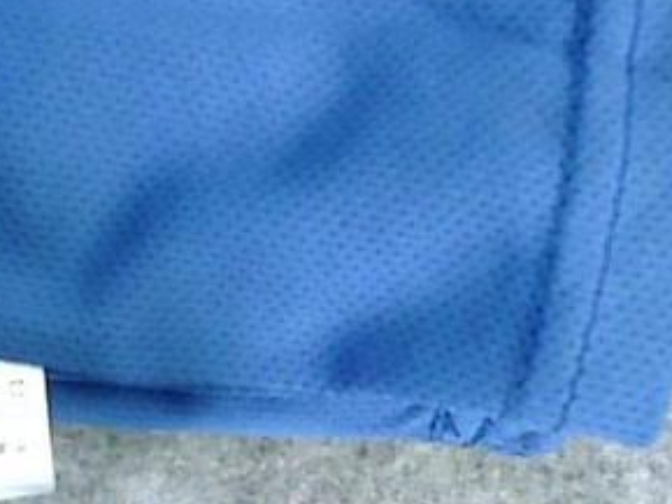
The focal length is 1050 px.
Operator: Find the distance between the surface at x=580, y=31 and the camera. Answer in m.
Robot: It's roughly 0.136 m from the lens.
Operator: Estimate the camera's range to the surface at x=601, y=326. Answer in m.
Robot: Maybe 0.131 m.
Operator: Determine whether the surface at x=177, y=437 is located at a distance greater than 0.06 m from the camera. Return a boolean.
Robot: true
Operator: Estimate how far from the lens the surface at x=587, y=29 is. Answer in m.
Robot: It's roughly 0.136 m from the lens.
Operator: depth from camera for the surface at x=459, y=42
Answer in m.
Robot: Maybe 0.136 m.
